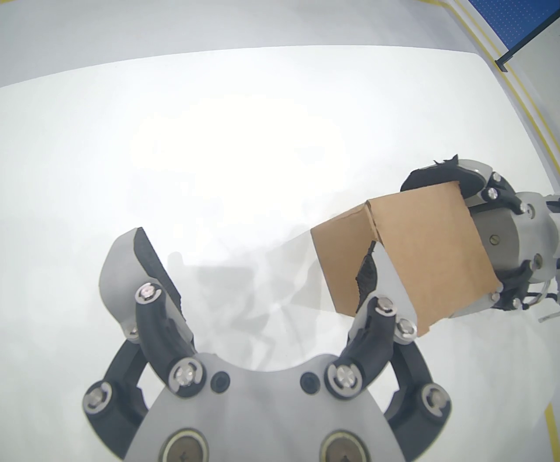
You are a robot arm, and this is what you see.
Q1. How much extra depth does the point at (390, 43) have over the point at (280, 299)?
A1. 115.0 cm

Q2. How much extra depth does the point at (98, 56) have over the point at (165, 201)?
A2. 65.8 cm

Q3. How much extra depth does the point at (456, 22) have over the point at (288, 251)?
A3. 156.0 cm

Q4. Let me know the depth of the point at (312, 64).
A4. 24.1 cm

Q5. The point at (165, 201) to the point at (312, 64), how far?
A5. 23.3 cm

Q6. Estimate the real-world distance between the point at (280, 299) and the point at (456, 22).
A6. 321.8 cm

